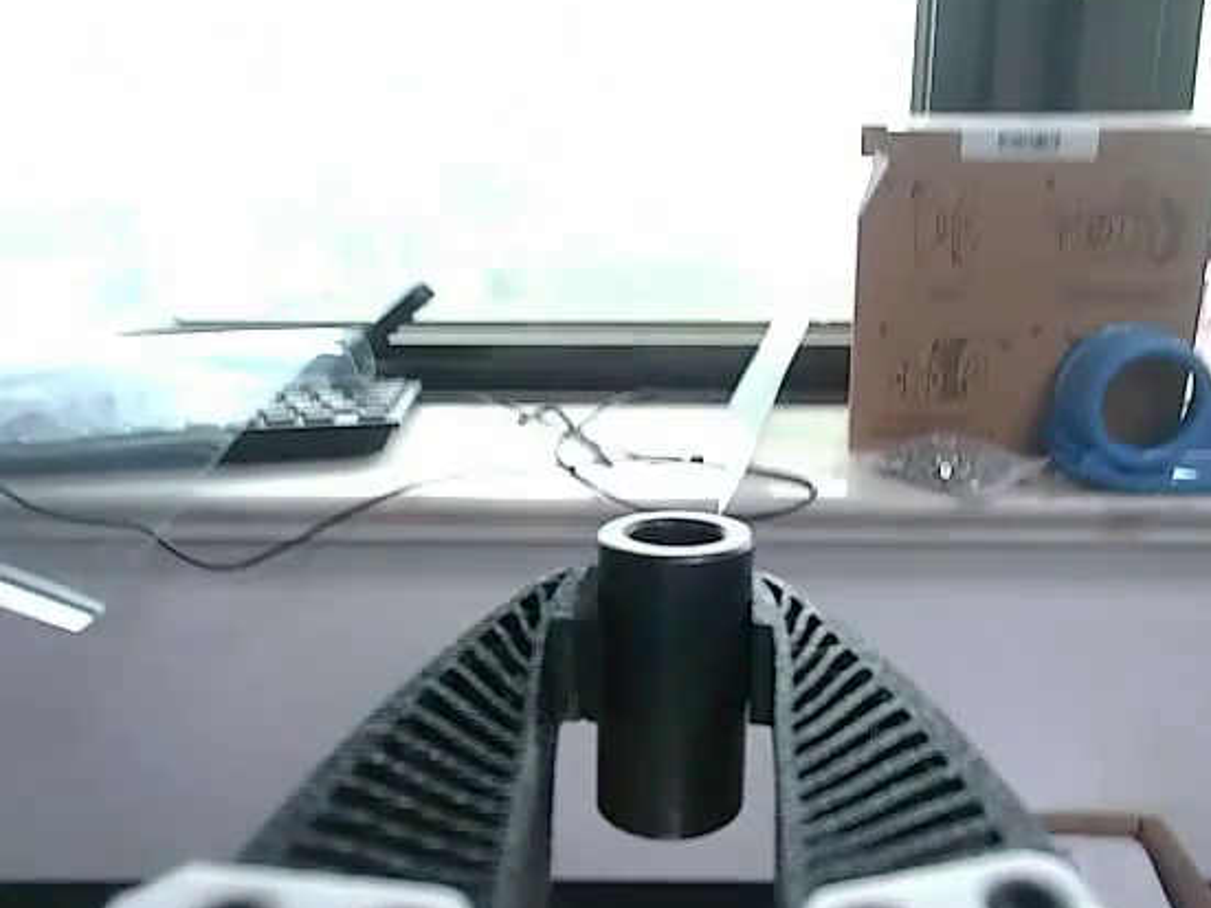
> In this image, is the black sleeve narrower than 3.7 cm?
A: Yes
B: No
A
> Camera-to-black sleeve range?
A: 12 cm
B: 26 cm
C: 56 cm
A
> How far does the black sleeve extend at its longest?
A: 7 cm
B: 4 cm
B
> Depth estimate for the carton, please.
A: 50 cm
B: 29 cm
A
